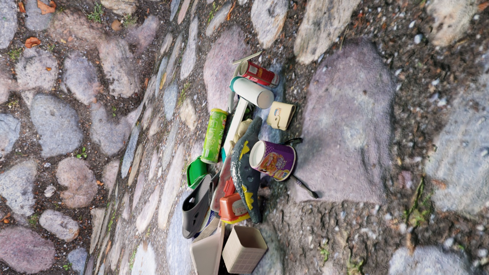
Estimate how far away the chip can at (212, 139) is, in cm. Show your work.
Opposite edges: (220, 109), (208, 163)
Actual span across the view ≈ 22.7 cm
Apparent span = √((220 − 208)² + (163 − 109)²) = 55 px
Focal length ≈ 350 px
Distance = focal length × actual span / apparent span = 350 × 22.7 / 55 = 144.5 cm
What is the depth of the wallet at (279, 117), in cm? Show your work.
Opposite edges: (284, 103), (276, 128)
Actual span across the view ≈ 8.6 cm
Apparent span = √((284 − 276)² + (128 − 103)²) = 26 px
Distance = focal length × actual span / apparent span = 350 × 8.6 / 26 = 115.8 cm
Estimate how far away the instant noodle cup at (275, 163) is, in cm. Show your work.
Opposite edges: (249, 156), (295, 164)
Actual span across the view ≈ 13.4 cm
Apparent span = √((295 − 249)² + (164 − 156)²) = 47 px
Distance = focal length × actual span / apparent span = 350 × 13.4 / 47 = 99.8 cm
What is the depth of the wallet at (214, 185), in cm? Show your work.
Opposite edges: (220, 170), (208, 204)
Actual span across the view ≈ 12.6 cm
Apparent span = √((220 − 208)² + (204 − 170)²) = 36 px
Distance = focal length × actual span / apparent span = 350 × 12.6 / 36 = 122.5 cm
